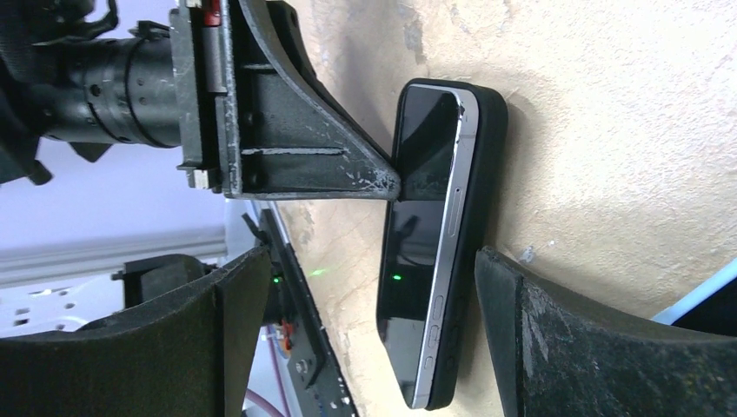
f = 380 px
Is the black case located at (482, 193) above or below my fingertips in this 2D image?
above

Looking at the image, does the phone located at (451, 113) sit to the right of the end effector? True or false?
true

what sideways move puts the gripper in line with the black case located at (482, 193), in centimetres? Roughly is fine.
right 4 cm

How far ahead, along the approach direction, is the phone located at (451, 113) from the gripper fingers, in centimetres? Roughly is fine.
3 cm

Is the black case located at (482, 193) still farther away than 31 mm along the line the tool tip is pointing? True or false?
false

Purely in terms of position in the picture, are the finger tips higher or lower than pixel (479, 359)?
higher

